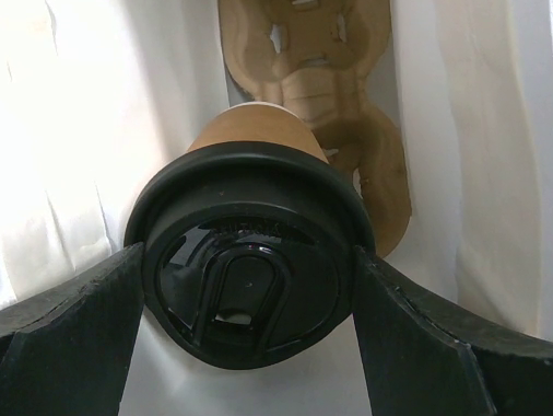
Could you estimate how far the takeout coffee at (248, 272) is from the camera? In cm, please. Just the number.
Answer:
13.8
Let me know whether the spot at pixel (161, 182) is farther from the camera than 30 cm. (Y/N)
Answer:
N
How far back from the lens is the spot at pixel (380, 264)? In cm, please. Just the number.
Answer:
12.6
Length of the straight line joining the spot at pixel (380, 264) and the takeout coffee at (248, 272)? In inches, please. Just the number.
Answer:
1.6
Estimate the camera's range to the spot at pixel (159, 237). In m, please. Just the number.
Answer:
0.130
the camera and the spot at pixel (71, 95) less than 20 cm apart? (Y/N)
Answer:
Y
